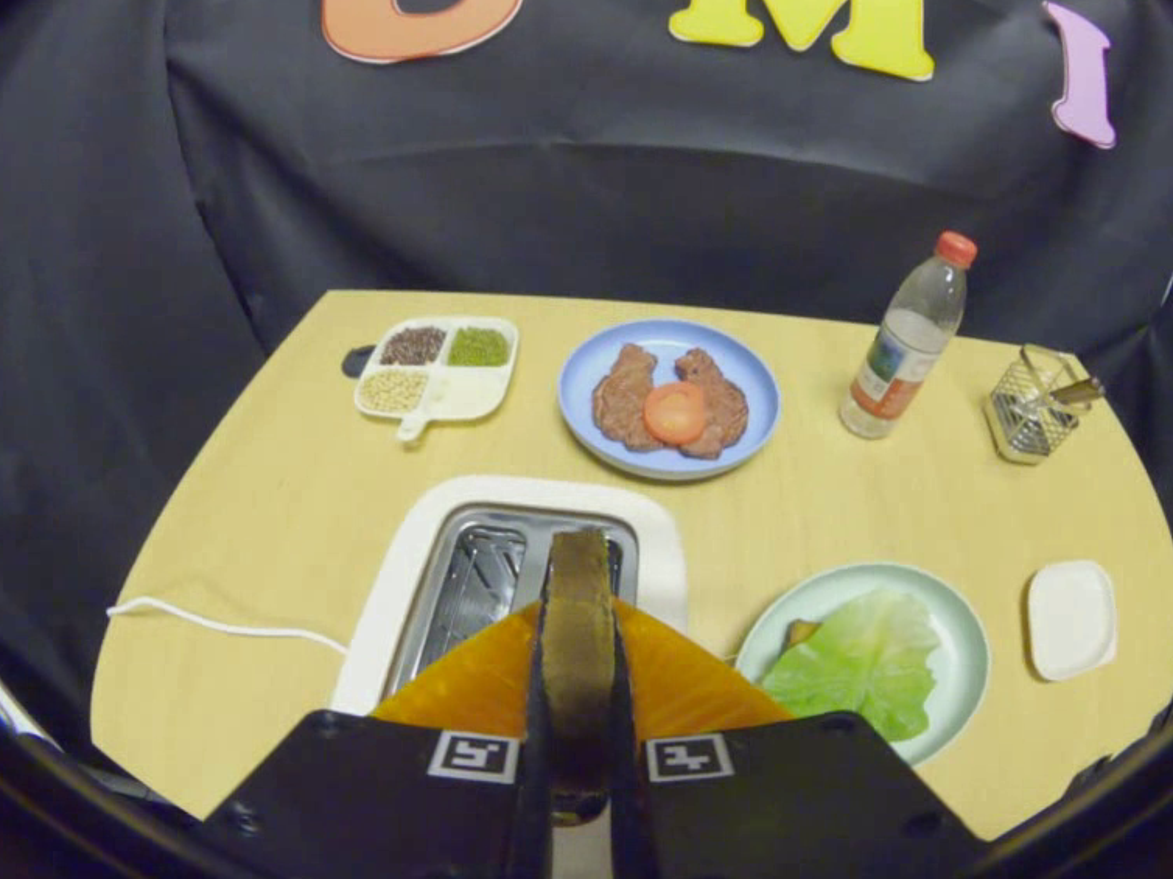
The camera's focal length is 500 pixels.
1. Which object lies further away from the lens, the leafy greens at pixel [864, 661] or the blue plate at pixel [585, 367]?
the blue plate
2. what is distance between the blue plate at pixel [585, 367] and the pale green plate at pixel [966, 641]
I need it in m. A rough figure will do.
roughly 0.45 m
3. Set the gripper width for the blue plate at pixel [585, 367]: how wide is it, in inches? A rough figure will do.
roughly 8 in
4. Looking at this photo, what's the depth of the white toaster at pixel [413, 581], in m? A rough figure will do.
roughly 0.17 m
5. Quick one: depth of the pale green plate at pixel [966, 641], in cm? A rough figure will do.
roughly 24 cm
